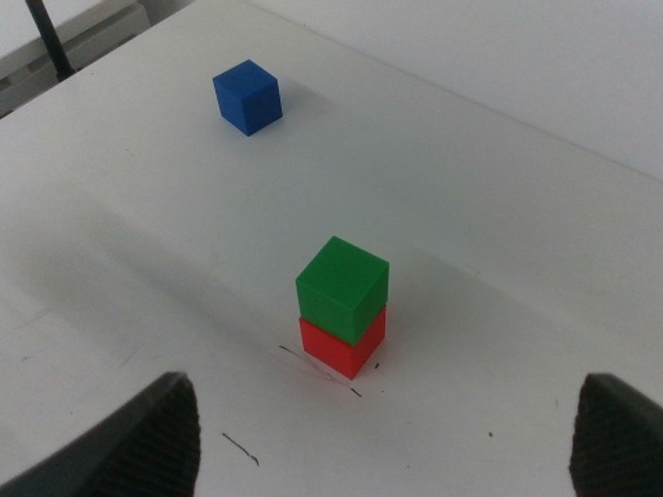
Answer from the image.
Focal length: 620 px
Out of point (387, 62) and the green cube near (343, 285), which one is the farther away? point (387, 62)
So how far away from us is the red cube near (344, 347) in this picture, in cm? 47.5 centimeters
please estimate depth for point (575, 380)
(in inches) 19.8 inches
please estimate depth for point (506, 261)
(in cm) 57.5 centimeters
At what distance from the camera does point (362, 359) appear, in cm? 50.6 centimeters
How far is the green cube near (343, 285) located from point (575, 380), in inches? 8.6 inches
